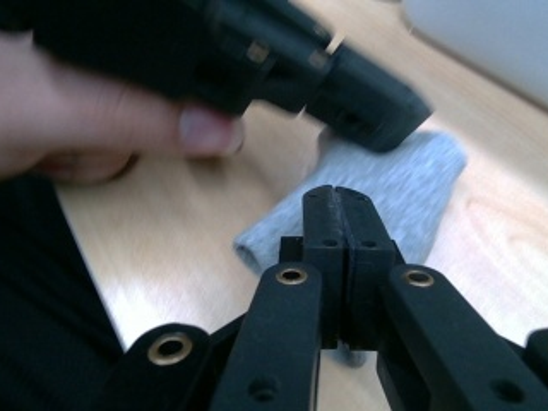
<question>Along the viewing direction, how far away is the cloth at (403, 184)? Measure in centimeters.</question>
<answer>Approx. 10.1 cm.</answer>
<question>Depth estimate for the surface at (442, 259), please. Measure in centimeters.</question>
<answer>Approx. 13.7 cm.</answer>
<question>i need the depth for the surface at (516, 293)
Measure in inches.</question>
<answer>Approx. 5.0 in.</answer>
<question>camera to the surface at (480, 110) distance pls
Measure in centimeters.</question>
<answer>Approx. 17.6 cm.</answer>
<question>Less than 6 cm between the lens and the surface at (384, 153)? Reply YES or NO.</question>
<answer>NO.</answer>
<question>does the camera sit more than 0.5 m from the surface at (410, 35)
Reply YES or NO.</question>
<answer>NO.</answer>
